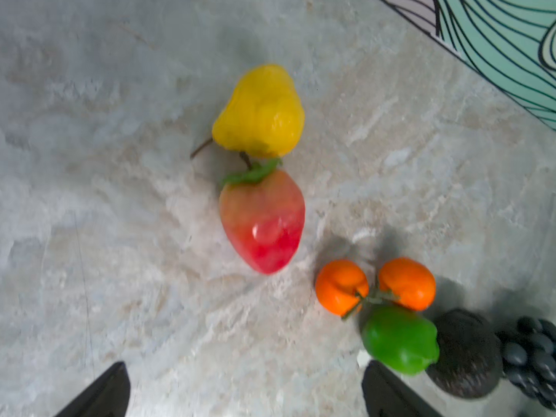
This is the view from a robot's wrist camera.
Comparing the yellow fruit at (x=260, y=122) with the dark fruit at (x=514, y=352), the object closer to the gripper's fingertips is the yellow fruit.
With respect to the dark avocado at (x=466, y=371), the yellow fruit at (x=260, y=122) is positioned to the left in the frame.
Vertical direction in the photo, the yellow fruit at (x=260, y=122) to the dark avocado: down.
